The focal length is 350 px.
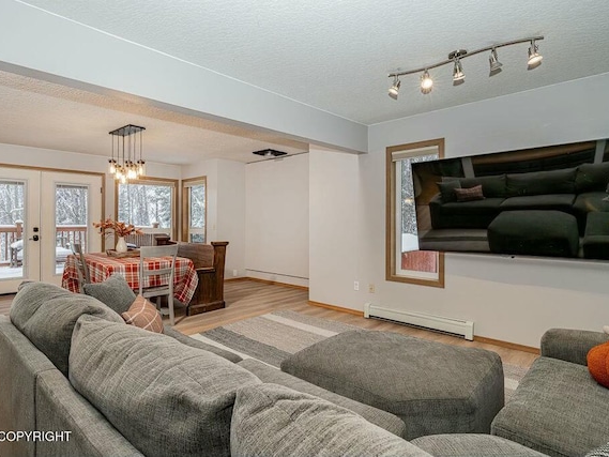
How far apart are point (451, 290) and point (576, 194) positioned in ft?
4.72

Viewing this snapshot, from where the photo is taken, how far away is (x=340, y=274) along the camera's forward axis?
4739 millimetres

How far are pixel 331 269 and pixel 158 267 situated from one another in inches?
87.4

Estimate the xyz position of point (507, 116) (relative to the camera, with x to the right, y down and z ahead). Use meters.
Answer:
(1.93, -1.07, 3.39)

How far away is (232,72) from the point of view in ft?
8.96

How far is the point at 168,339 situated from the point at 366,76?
2.58 m

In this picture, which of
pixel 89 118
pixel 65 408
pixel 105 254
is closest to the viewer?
pixel 65 408

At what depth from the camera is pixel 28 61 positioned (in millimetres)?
1824

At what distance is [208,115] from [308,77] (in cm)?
87

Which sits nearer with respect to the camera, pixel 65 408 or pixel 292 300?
pixel 65 408

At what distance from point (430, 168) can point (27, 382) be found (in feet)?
11.5

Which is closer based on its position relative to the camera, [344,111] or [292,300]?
[344,111]

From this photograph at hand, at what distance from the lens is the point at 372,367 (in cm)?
181

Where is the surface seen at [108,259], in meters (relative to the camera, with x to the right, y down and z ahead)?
(-2.40, 0.38, 4.22)

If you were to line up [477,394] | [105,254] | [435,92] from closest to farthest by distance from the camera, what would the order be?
[477,394] → [435,92] → [105,254]

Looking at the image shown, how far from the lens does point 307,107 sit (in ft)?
11.6

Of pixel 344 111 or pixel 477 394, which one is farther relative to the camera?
pixel 344 111

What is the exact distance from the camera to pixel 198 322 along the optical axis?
4125 millimetres

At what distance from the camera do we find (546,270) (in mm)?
3226

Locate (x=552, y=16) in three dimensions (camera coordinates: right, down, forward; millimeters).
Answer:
(1431, -1223, 2071)

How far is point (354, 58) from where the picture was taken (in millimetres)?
2541

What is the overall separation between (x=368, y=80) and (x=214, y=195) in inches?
175

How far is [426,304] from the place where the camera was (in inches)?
156
